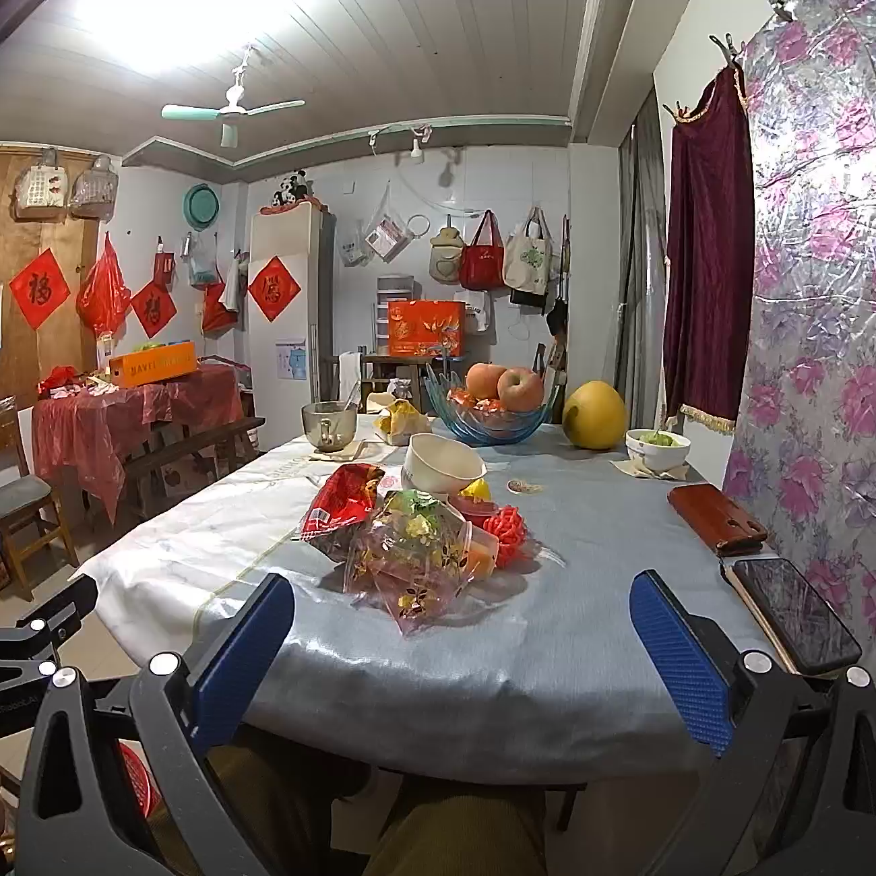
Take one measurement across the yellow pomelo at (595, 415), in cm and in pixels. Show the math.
Actual span ≈ 12.3 cm
Edge pixels: (562, 415), (627, 415)
Apparent span = 627 - 562 = 65 px
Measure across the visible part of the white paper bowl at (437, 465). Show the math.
Actual span ≈ 7.9 cm
Edge pixels: (405, 454), (476, 480)
Apparent span = √((476 - 405)² + (480 - 454)²) = 76 px
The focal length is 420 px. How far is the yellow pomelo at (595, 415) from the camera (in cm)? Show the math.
Distance = focal length · actual span / apparent span = 420 · 12.3 / 65 = 79.5 cm
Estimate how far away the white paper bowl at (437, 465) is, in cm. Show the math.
Distance = focal length · actual span / apparent span = 420 · 7.9 / 76 = 43.7 cm
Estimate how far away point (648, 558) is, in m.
0.399
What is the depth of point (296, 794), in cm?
24.6
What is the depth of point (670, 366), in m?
1.153
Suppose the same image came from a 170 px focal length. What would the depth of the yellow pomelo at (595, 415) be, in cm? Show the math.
Distance = focal length · actual span / apparent span = 170 · 12.3 / 65 = 32.2 cm
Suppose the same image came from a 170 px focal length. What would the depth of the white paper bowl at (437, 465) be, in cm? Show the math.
Distance = focal length · actual span / apparent span = 170 · 7.9 / 76 = 17.7 cm
